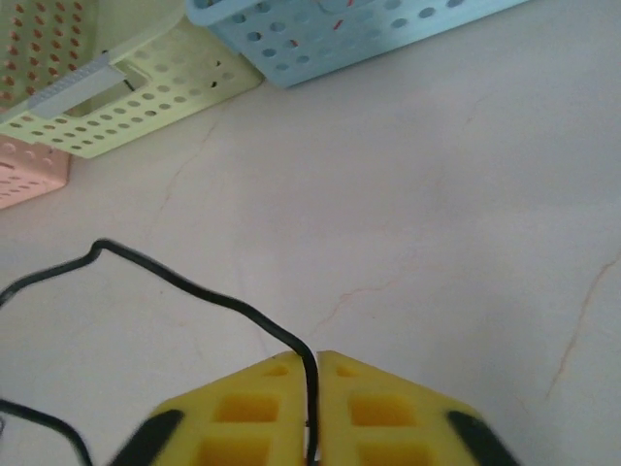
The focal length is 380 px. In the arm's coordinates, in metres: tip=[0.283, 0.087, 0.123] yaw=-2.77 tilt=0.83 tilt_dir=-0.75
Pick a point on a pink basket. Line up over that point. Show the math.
Pink basket: at (33, 169)
Spot straight below the gripper: (408, 351)
Offset right in the image ≈ -0.305 m
Offset up in the image ≈ 0.143 m
Image right, in the arm's axes = (cos(yaw), sin(yaw)) = (cos(-2.77), sin(-2.77)) = (-0.932, -0.363)
Image up, in the arm's axes = (-sin(yaw), cos(yaw)) = (0.363, -0.932)
Move = offset right × image right + offset up × image up = -0.305 × (-0.932, -0.363) + 0.143 × (0.363, -0.932) = (0.336, -0.023) m
Target = tip + move = (0.283, 0.087) + (0.336, -0.023) = (0.619, 0.064) m
Length of the move = √(0.336² + (-0.023)²) = 0.337 m
Lined up to begin with (within 0.02 m)? 0.337 ≥ 0.02, so no
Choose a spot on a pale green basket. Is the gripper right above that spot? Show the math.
Pale green basket: at (76, 55)
Spot straight below the gripper: (408, 351)
Offset right in the image ≈ -0.296 m
Offset up in the image ≈ 0.263 m
Image right, in the arm's axes = (cos(yaw), sin(yaw)) = (cos(-2.77), sin(-2.77)) = (-0.932, -0.363)
Image up, in the arm's axes = (-sin(yaw), cos(yaw)) = (0.363, -0.932)
Move = offset right × image right + offset up × image up = -0.296 × (-0.932, -0.363) + 0.263 × (0.363, -0.932) = (0.371, -0.138) m
Target = tip + move = (0.283, 0.087) + (0.371, -0.138) = (0.654, -0.051) m
Length of the move = √(0.371² + (-0.138)²) = 0.396 m
Lined up (within 0.02 m)? 0.396 ≥ 0.02, so no
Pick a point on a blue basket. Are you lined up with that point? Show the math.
Blue basket: at (296, 41)
Spot straight below the gripper: (408, 351)
Offset right in the image ≈ -0.044 m
Offset up in the image ≈ 0.167 m
Image right, in the arm's axes = (cos(yaw), sin(yaw)) = (cos(-2.77), sin(-2.77)) = (-0.932, -0.363)
Image up, in the arm's axes = (-sin(yaw), cos(yaw)) = (0.363, -0.932)
Move = offset right × image right + offset up × image up = -0.044 × (-0.932, -0.363) + 0.167 × (0.363, -0.932) = (0.102, -0.140) m
Target = tip + move = (0.283, 0.087) + (0.102, -0.140) = (0.385, -0.053) m
Length of the move = √(0.102² + (-0.140)²) = 0.173 m
Lined up (within 0.02 m)? 0.173 ≥ 0.02, so no
